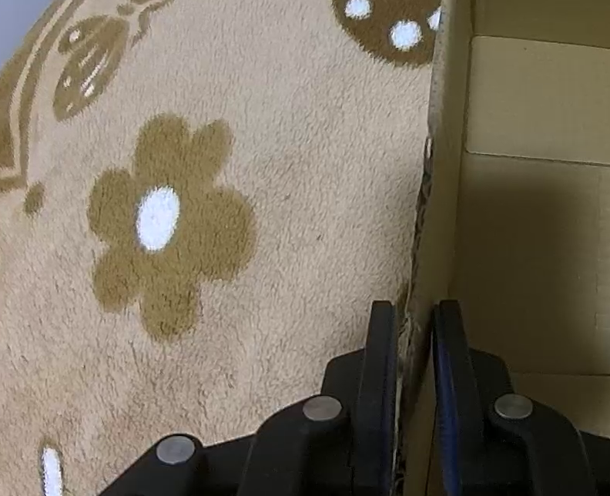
Question: Taking depth into account, what's the distance between the surface at 313,246 and the surface at 117,45?
Answer: about 23.1 centimetres

Question: Taking depth into account, what's the distance between the surface at 379,491 and the surface at 377,156?
Answer: about 17.6 centimetres

Question: Taking depth into account, what's the distance between the surface at 397,397 and the surface at 83,418?
Answer: about 22.5 centimetres

